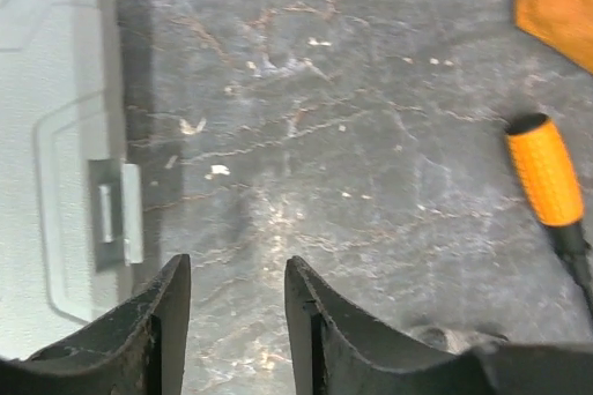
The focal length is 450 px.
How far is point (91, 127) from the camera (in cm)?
16.8
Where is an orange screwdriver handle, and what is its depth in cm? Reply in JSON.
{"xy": [541, 159], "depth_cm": 21.2}
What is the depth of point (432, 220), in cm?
23.4
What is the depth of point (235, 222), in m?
0.225
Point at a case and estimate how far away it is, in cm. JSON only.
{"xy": [9, 211], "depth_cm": 16.7}
